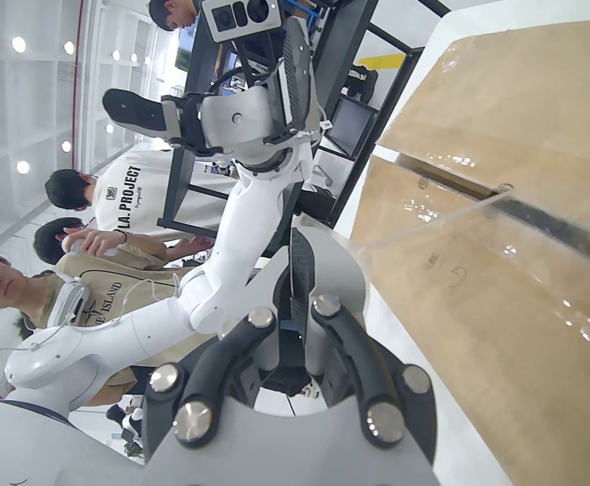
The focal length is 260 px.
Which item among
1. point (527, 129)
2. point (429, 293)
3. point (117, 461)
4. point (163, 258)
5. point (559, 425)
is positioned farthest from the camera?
point (163, 258)

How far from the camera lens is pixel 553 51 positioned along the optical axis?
5.66 inches

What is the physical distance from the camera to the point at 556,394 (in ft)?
0.394

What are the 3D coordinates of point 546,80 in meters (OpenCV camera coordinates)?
(0.163, -0.105, 0.147)

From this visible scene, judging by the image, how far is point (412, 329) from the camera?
0.216 meters

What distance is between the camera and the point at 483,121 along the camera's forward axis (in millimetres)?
187

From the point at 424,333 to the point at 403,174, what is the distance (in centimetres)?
15.4

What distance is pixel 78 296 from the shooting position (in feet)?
2.481

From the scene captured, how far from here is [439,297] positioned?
0.198m

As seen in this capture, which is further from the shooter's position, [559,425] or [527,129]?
[527,129]

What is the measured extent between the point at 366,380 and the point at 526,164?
17.5 centimetres

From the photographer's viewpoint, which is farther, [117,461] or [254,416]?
[117,461]

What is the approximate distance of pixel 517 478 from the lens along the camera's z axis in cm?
12.6

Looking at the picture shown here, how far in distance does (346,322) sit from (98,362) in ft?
1.707

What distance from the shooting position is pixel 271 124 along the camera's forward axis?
0.652 ft

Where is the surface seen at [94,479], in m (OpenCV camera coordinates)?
(-0.242, 0.287, 0.296)

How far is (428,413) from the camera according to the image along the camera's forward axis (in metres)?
0.062

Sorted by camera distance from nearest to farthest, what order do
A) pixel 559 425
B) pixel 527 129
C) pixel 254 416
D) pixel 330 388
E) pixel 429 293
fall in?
pixel 254 416 → pixel 330 388 → pixel 559 425 → pixel 527 129 → pixel 429 293

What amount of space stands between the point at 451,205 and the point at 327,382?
7.06 inches

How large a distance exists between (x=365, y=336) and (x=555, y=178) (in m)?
0.154

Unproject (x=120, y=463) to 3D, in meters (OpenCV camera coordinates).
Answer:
(-0.234, 0.297, 0.336)

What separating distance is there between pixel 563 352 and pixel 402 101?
598 mm
